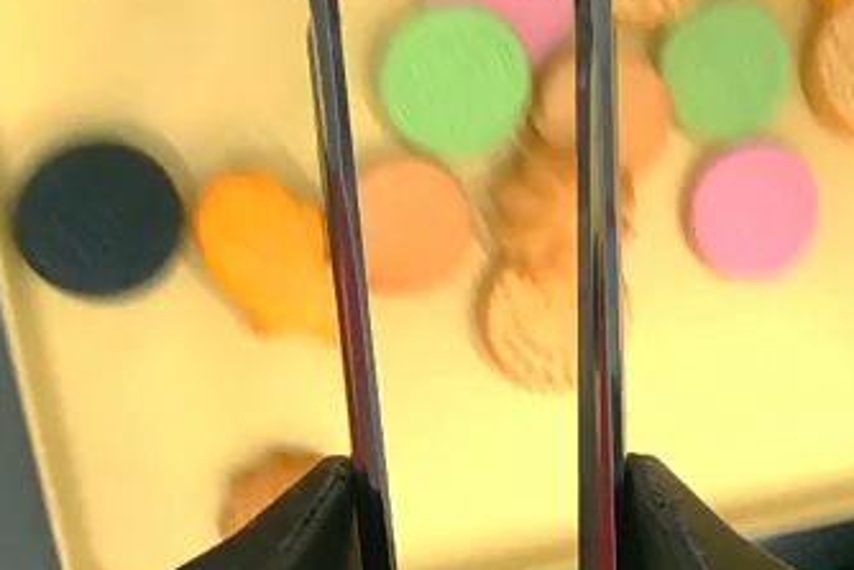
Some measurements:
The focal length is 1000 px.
Jaw opening for the cookie near x=453, y=80? Spell it out.
four centimetres

distance from the cookie near x=453, y=80 to the tray near x=804, y=400? Spell it out.
sixteen centimetres

